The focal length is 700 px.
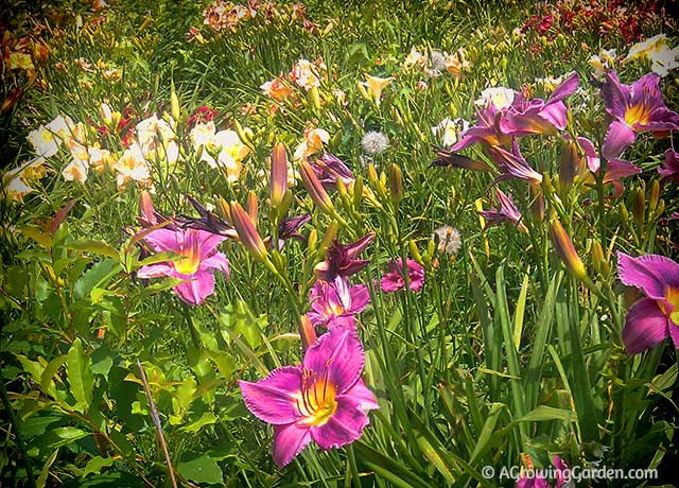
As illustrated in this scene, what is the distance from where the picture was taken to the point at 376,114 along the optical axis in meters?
2.28

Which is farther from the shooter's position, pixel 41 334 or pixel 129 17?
pixel 129 17

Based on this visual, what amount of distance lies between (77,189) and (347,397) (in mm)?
1386

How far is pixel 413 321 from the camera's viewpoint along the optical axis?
1062mm

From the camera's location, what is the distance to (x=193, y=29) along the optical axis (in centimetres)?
377

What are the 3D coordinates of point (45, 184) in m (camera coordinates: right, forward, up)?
(-1.05, 2.47, 0.21)

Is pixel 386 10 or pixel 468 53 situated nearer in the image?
pixel 468 53

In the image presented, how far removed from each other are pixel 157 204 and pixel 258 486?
99 cm

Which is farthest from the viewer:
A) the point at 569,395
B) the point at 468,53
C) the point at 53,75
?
the point at 53,75

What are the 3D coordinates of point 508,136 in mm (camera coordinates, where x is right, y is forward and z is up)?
(269, 1105, 171)

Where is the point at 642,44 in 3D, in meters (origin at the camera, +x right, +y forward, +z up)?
(1.01, 2.32, 0.67)

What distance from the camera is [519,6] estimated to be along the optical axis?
400 centimetres

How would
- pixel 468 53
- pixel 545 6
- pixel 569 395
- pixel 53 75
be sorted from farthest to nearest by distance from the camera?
1. pixel 545 6
2. pixel 53 75
3. pixel 468 53
4. pixel 569 395

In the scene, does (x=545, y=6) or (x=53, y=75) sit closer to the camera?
(x=53, y=75)

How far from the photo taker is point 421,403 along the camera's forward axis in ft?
3.81

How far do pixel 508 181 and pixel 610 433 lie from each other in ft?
1.37

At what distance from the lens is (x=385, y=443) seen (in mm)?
1039

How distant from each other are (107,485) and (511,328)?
0.70 metres

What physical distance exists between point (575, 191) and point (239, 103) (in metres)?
2.32

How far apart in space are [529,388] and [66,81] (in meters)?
2.80

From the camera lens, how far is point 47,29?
11.2ft

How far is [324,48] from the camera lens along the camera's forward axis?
3211 mm

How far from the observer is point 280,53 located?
11.7 feet
